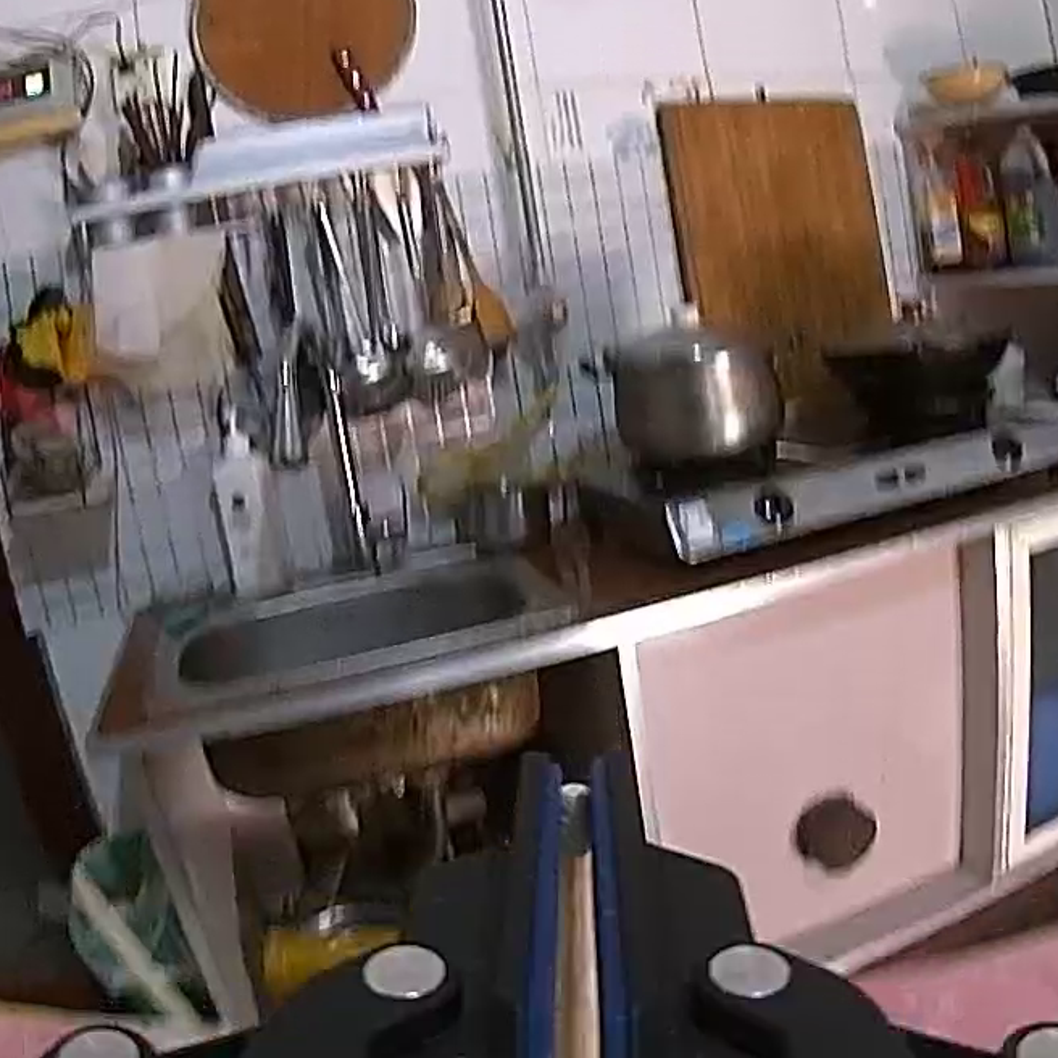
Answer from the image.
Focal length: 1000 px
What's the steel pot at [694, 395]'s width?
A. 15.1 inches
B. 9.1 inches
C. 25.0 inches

B

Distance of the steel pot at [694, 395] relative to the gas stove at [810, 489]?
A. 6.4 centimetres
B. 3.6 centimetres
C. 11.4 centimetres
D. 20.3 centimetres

D

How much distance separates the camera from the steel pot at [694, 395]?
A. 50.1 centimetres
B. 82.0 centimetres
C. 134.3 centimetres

C

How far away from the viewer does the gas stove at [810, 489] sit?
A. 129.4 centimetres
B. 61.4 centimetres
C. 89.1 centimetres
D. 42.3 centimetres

A

